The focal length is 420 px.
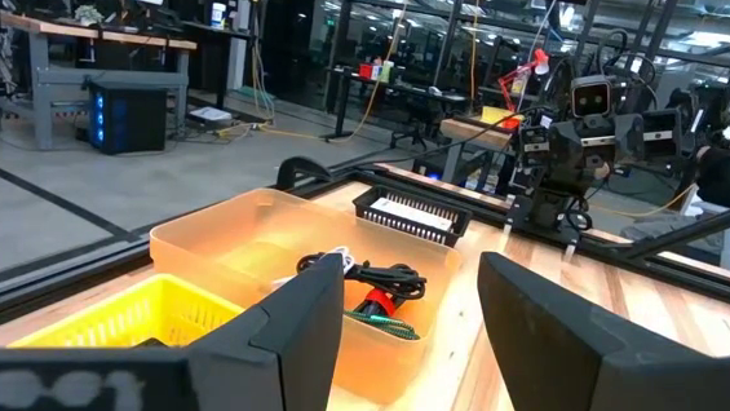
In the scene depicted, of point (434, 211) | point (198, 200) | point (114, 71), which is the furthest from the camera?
point (114, 71)

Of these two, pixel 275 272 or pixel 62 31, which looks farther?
pixel 62 31

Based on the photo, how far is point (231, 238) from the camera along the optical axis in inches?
18.81

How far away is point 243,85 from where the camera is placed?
16.868 ft

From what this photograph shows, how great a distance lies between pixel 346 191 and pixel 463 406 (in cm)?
48.4

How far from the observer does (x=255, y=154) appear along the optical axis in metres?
3.721

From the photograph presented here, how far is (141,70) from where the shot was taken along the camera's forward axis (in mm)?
3228

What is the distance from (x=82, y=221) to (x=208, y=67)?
2726 mm

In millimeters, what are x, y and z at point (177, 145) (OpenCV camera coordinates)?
(-1572, -506, 3550)

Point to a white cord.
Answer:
(345,259)

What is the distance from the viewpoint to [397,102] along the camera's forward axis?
15.853ft

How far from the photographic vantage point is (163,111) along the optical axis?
10.497 ft

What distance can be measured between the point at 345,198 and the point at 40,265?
5.287 ft

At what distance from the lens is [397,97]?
481.7 cm

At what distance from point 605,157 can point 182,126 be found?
3.691m

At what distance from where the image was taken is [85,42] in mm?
2913

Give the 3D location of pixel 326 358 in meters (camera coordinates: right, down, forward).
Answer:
(-0.008, 0.031, 0.086)

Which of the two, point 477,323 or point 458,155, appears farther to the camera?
point 458,155
